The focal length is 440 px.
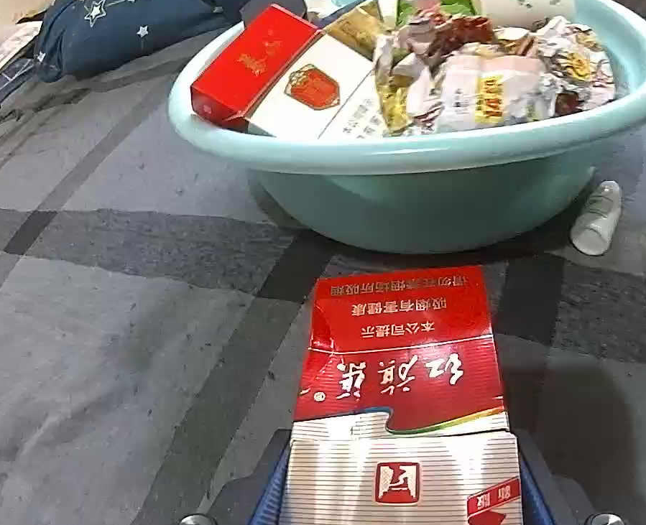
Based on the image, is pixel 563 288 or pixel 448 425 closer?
pixel 448 425

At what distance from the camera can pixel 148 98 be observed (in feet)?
1.518

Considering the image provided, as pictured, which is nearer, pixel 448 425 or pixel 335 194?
pixel 448 425

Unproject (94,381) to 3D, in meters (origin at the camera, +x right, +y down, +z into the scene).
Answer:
(-0.124, 0.057, 0.207)

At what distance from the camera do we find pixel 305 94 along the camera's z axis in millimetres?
170

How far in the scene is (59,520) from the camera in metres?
0.157

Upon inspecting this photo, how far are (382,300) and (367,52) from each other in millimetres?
131

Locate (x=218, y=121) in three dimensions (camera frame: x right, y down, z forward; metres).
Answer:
(-0.044, -0.058, 0.172)

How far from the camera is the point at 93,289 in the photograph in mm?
257

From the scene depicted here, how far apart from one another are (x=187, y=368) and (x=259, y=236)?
0.084 metres

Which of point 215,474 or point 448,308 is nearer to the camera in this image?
point 448,308

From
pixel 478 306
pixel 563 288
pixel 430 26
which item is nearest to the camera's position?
pixel 478 306

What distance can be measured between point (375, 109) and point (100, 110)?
1.534 feet

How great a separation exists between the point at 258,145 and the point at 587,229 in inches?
6.08

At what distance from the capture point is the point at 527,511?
7.5cm

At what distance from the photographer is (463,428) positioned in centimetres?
9.3

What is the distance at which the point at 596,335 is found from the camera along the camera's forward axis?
158 mm

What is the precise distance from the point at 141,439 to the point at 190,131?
134 mm

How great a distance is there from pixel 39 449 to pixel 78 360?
0.056m

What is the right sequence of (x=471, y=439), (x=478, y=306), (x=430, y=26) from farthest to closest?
(x=430, y=26), (x=478, y=306), (x=471, y=439)

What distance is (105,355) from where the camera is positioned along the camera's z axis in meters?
0.217

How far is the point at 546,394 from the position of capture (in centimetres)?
14.8

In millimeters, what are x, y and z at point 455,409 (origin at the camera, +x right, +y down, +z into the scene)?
(31, 35, 97)
